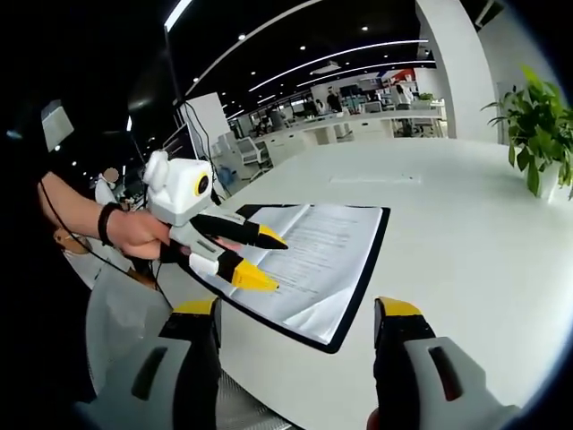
Operator: Distance between the folder at pixel (322, 252) and pixel (251, 313) please
Robot: 0.158 meters
Operator: Depth estimate for the folder at pixel (322, 252), please.
Robot: 0.322 meters
Operator: Is pixel (425, 309) nearer the camera than pixel (251, 313) is?
Robot: yes
Operator: How much more distant than pixel (183, 356) is pixel (260, 268)?
Robot: 0.293 meters
